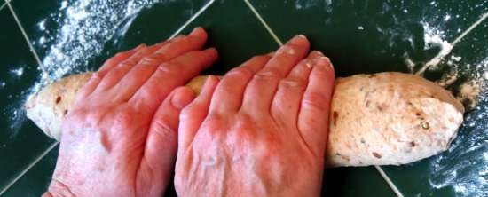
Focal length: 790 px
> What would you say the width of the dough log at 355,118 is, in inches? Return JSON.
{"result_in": 2.2}
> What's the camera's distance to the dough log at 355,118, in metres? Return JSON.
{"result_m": 0.523}
